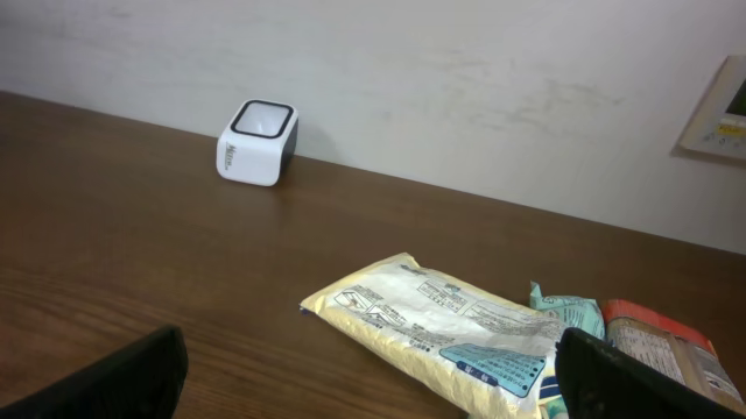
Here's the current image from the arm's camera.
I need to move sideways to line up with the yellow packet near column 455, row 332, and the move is 6.5 cm to the right.
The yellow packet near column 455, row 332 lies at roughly 29.1 cm from the camera.
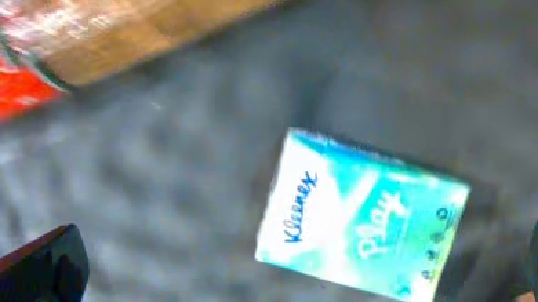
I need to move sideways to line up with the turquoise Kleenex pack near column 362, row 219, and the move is 2.3 cm to the right.
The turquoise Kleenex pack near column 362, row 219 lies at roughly 19.1 cm from the camera.
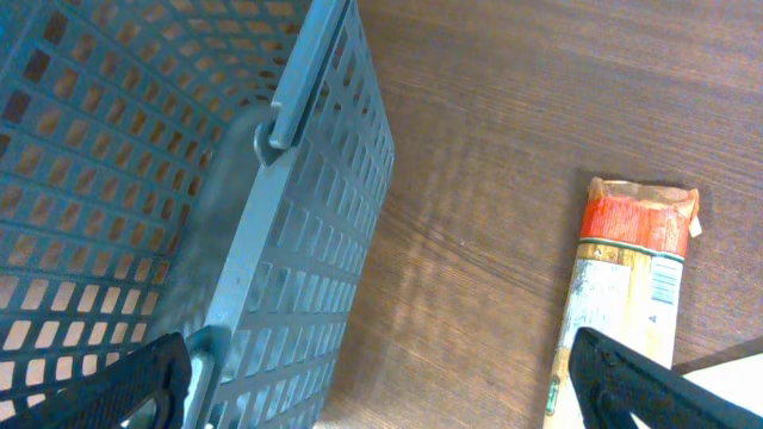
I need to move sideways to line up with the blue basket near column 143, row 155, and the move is 24.2 cm to the left.
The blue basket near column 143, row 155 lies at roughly 39.0 cm from the camera.
